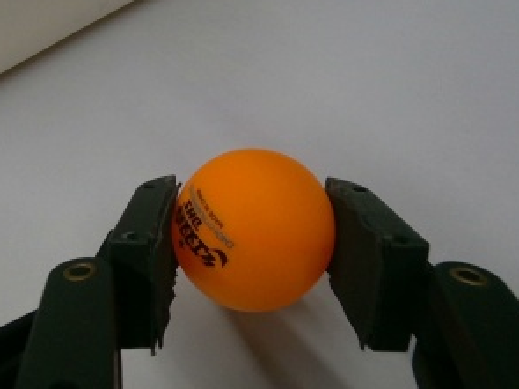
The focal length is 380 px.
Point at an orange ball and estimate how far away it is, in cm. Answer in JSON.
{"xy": [252, 227], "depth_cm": 6.7}
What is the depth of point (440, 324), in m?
0.058
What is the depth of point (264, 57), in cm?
18.6
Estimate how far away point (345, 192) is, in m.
0.082
